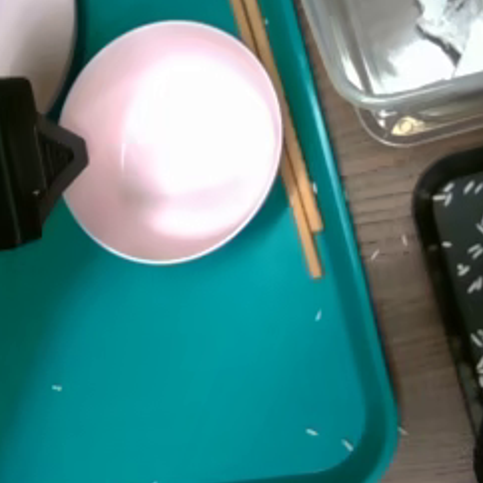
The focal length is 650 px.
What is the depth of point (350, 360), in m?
0.330
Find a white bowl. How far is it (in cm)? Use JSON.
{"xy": [172, 110], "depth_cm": 36.3}
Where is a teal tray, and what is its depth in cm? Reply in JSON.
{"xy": [206, 356], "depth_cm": 35.6}
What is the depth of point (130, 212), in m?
0.365
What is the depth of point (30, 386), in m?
0.393
